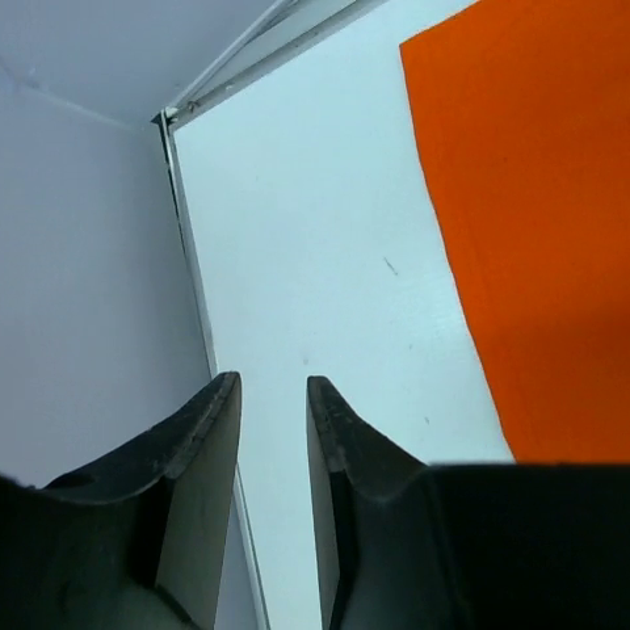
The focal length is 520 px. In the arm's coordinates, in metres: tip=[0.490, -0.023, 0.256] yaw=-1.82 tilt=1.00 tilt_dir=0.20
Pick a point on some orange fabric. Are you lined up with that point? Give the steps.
Orange fabric: at (565, 114)
Going straight down, the gripper lands at: (477, 344)
Error right in the image ≈ 0.051 m
Error up in the image ≈ 0.139 m
Image right, in the arm's axes = (cos(yaw), sin(yaw)) = (cos(-1.82), sin(-1.82)) = (-0.247, -0.969)
Image up, in the arm's axes = (-sin(yaw), cos(yaw)) = (0.969, -0.247)
Move = error right × image right + error up × image up = 0.051 × (-0.247, -0.969) + 0.139 × (0.969, -0.247) = (0.122, -0.084) m
Target = tip + move = (0.490, -0.023) + (0.122, -0.084) = (0.612, -0.107) m
Distance to move = √(0.122² + (-0.084)²) = 0.148 m
Lined up (within 0.02 m)? 0.148 ≥ 0.02, so no
